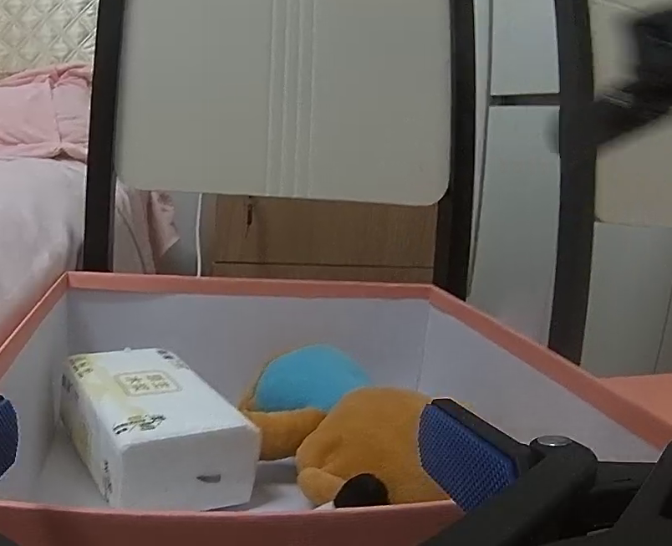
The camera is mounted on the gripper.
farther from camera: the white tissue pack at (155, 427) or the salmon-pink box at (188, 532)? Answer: the white tissue pack
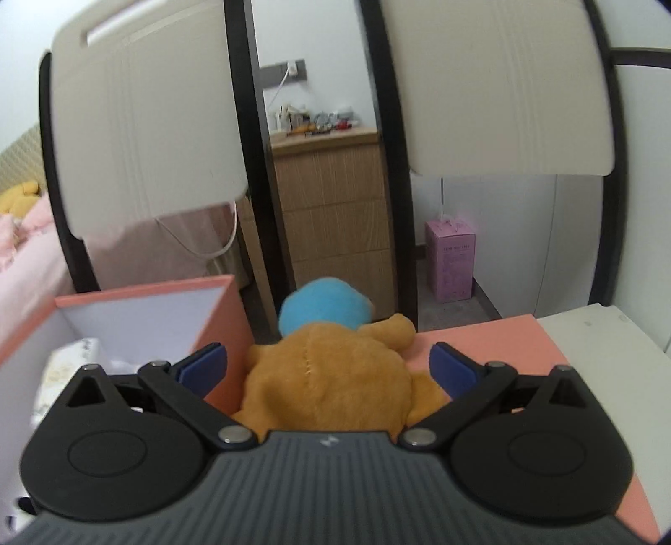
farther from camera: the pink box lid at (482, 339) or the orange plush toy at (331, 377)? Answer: the pink box lid
